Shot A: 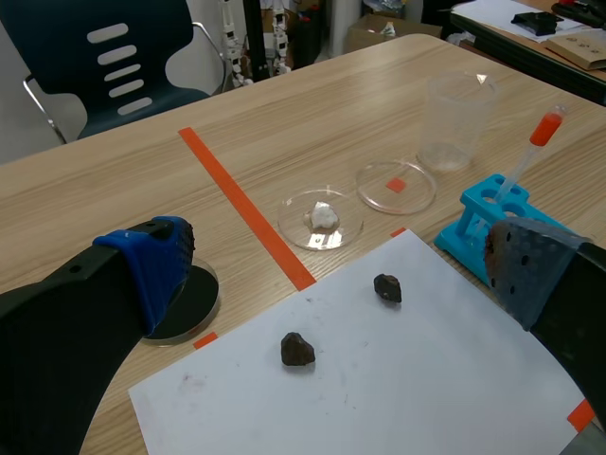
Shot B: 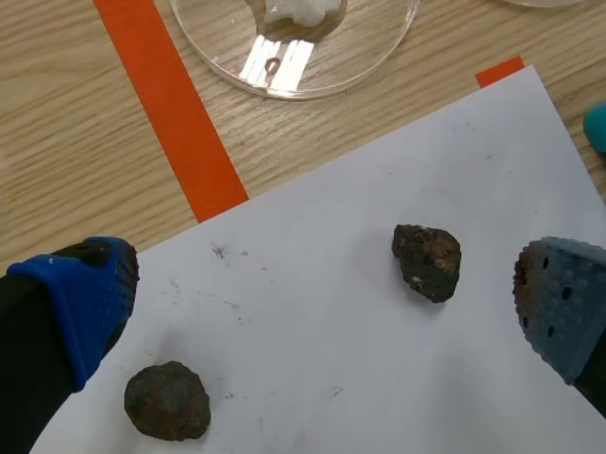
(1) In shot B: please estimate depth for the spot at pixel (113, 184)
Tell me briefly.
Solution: Around 17.1 centimeters.
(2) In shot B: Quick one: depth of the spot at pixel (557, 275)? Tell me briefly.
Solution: The camera is 9.5 centimeters from the spot at pixel (557, 275).
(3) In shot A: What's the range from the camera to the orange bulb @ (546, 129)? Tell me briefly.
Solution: Somewhere near 24.7 centimeters.
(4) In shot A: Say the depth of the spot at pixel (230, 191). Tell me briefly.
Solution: Close to 43.9 centimeters.
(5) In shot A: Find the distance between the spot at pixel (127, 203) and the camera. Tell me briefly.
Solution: Close to 42.8 centimeters.
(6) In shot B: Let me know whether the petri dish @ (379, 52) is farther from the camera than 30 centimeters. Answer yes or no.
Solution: No.
